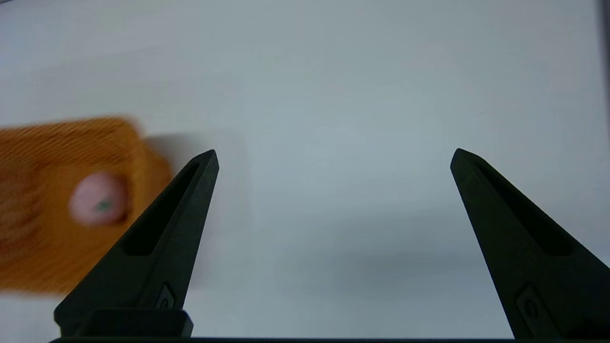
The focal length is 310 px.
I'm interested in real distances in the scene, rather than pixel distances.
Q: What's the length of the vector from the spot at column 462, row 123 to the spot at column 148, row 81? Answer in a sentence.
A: A straight line from the spot at column 462, row 123 to the spot at column 148, row 81 would be 0.410 m long.
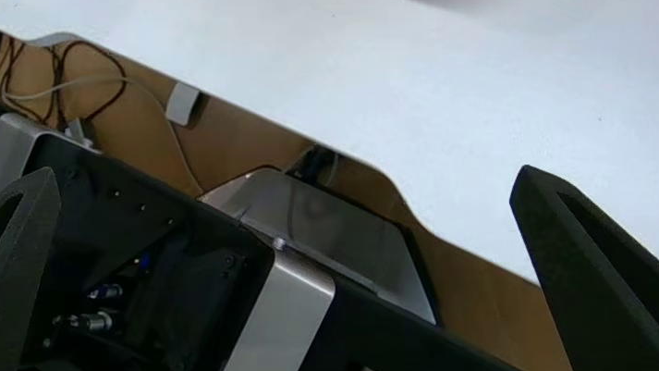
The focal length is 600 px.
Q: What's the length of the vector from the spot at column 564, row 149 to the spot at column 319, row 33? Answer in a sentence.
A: A straight line from the spot at column 564, row 149 to the spot at column 319, row 33 would be 0.189 m long.
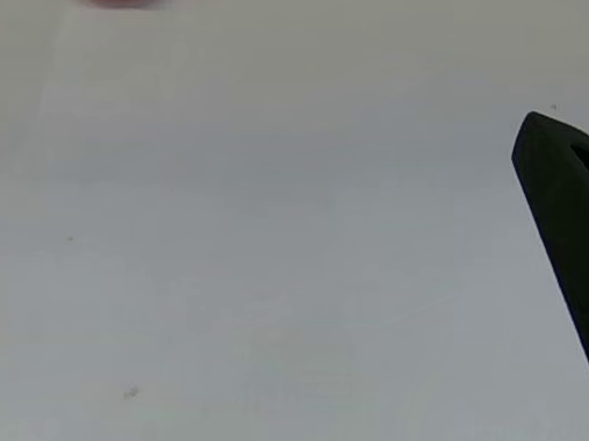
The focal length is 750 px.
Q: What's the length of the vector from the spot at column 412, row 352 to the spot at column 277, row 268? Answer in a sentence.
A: A straight line from the spot at column 412, row 352 to the spot at column 277, row 268 would be 0.060 m long.
